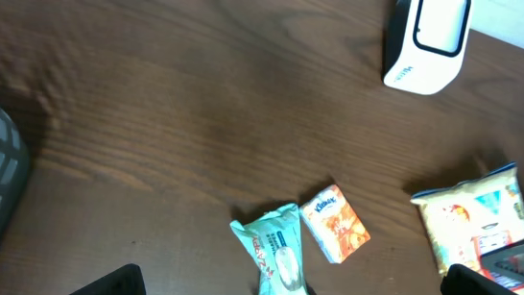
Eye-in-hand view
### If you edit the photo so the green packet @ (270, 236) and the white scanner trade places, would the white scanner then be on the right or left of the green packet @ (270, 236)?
left

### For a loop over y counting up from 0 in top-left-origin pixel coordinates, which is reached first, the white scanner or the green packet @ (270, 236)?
the white scanner

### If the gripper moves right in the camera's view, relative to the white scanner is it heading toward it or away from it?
toward it

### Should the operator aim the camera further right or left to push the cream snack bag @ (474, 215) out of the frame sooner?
left

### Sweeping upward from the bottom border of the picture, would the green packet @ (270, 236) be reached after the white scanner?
no

